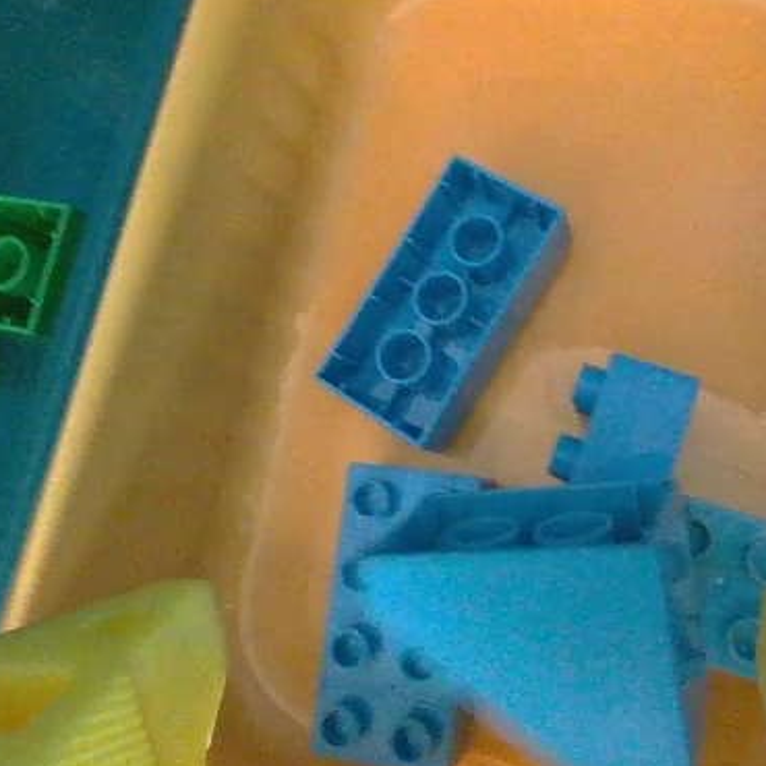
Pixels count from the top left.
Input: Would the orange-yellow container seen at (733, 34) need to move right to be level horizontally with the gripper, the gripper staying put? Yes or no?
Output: No.
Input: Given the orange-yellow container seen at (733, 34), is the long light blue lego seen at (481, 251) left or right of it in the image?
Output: Left.
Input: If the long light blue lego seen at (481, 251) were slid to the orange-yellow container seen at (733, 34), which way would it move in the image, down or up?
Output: Up.
